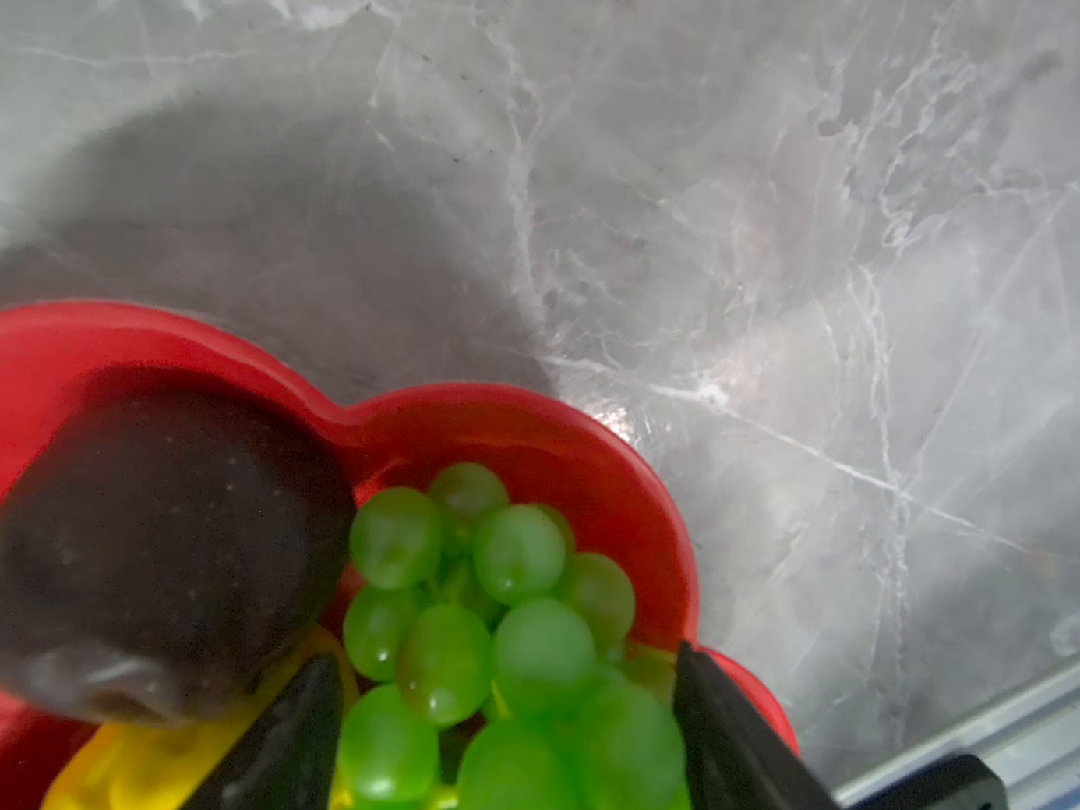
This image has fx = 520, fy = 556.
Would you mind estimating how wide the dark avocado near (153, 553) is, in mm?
50
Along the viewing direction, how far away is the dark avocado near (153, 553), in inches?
3.2
